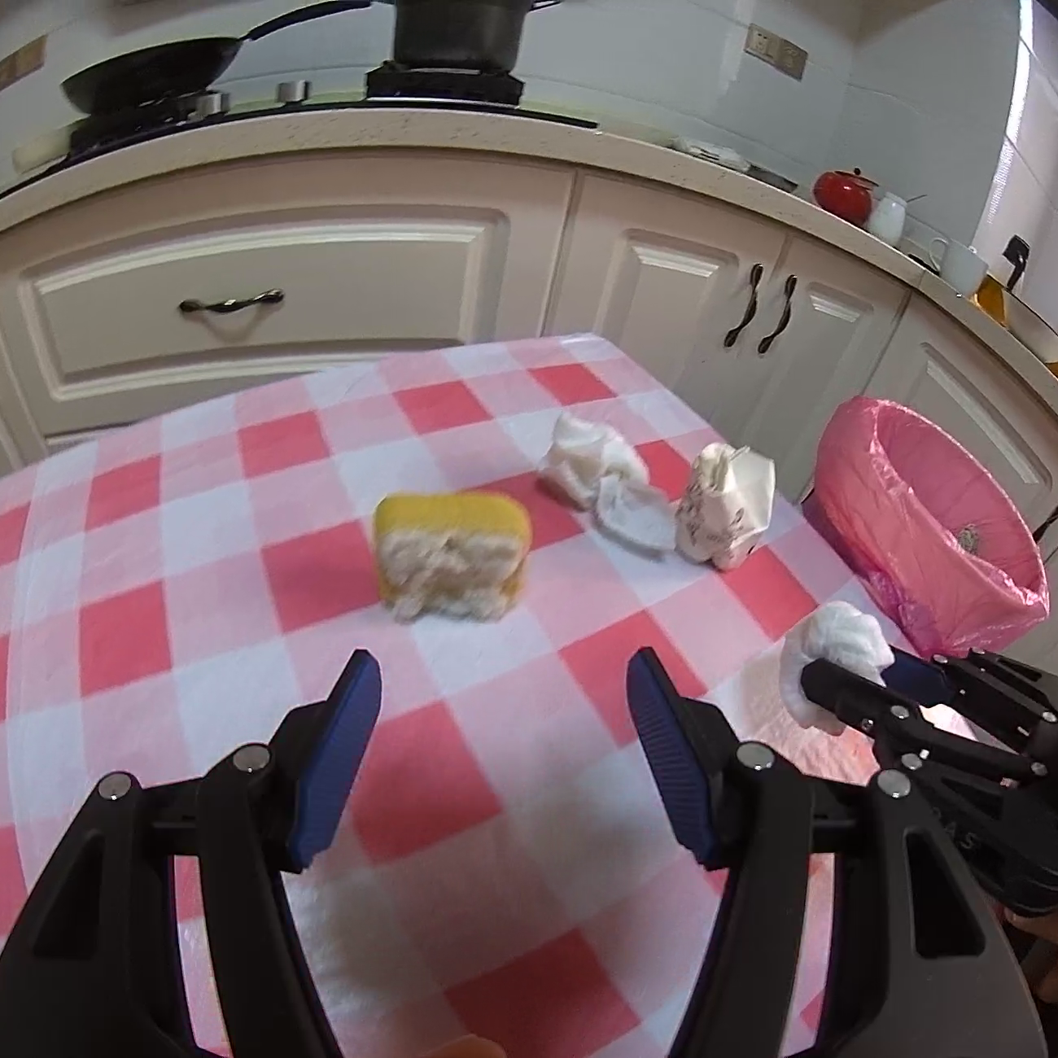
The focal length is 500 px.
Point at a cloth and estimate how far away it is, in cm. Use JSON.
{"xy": [134, 604], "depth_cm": 20.7}
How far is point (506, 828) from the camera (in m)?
0.173
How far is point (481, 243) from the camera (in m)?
0.474
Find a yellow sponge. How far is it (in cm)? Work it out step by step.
Pixel: (451, 553)
Edge pixels: (376, 557), (526, 555)
Size in pixels = √((526 - 376)² + (557 - 555)²) = 150 px
Physical size ≈ 6.1 cm
Distance = focal length · physical size / size in pixels = 500 · 6.1 / 150 = 20.3 cm
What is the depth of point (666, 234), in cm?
48.7
